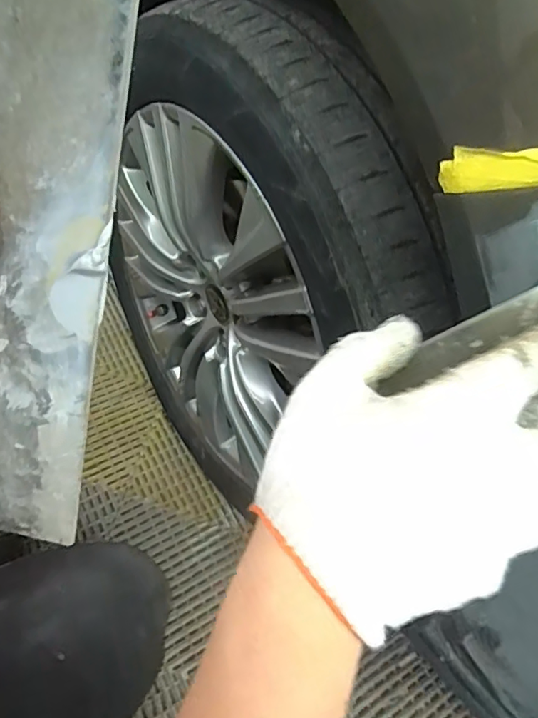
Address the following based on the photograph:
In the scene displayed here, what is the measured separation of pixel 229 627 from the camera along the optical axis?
9.88 inches

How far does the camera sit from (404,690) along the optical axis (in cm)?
85.9

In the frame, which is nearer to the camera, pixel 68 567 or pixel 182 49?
pixel 182 49

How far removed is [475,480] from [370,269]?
208mm

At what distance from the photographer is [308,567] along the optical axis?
9.41 inches

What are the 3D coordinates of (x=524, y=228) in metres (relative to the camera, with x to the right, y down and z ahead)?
(0.124, -0.065, 0.271)

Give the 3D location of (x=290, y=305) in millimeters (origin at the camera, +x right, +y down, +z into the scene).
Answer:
(19, -52, 520)

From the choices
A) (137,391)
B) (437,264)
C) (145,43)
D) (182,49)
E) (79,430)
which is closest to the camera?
(79,430)

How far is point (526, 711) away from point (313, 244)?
0.402m

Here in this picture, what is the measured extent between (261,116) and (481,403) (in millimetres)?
305

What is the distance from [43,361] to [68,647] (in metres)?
0.377

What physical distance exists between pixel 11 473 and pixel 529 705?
1.404 ft

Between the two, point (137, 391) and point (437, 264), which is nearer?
point (437, 264)

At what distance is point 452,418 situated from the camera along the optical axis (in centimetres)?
24.6

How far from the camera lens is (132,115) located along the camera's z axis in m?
0.630

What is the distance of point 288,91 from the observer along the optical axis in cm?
42.0

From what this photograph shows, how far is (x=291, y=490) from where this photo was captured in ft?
0.832

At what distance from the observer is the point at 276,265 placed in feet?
1.977

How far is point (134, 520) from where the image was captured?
88.2 cm

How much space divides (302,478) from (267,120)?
0.306 metres

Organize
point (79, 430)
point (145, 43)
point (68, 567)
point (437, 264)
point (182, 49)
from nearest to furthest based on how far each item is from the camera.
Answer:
point (79, 430) < point (437, 264) < point (182, 49) < point (145, 43) < point (68, 567)

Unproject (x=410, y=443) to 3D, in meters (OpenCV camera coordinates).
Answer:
(0.060, 0.035, 0.248)

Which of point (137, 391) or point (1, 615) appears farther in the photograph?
point (137, 391)
